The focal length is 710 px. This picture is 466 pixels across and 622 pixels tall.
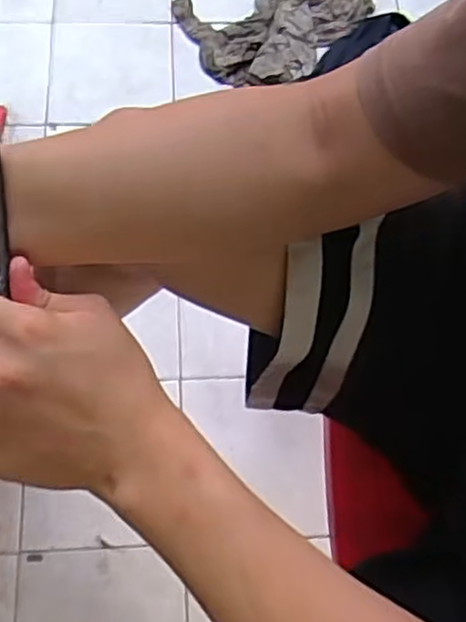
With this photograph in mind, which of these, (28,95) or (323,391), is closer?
(323,391)

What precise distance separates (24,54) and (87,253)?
868mm

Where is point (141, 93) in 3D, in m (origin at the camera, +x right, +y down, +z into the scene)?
(-0.147, -0.350, 1.105)

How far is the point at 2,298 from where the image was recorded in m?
0.351

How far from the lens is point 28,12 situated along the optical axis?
1.141 metres

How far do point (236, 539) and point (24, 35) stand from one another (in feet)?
3.340

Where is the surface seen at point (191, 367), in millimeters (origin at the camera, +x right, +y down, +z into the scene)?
(-57, 72, 977)

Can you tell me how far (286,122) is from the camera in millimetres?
361

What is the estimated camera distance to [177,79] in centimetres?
111.3

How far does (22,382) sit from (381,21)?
3.331ft

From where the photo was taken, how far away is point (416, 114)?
0.322m

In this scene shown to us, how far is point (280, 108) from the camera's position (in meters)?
0.365

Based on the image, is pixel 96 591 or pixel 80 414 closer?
pixel 80 414

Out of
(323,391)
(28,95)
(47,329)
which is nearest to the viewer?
(47,329)

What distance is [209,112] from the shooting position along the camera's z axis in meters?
0.369

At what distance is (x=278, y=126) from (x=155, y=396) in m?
0.151

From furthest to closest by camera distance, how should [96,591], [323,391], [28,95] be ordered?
[28,95]
[96,591]
[323,391]

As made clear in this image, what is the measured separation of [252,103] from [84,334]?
5.86 inches

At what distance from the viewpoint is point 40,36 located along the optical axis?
111.6cm

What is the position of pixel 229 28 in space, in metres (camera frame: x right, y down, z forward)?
(-0.006, -0.473, 1.137)

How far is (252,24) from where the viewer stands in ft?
3.696

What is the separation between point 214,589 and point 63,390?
0.370 feet
